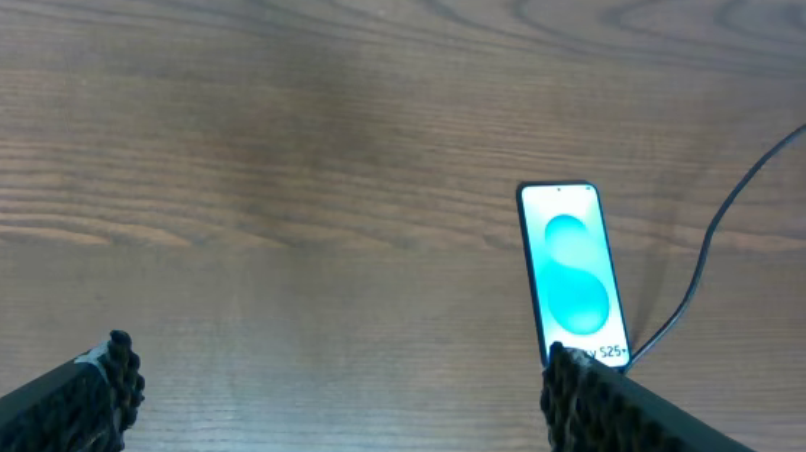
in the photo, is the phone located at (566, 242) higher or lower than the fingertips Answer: higher
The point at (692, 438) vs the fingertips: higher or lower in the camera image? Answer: lower
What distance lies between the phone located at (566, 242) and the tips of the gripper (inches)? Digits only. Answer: 14.2
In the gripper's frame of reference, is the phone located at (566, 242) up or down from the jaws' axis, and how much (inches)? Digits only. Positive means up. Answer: -5.2
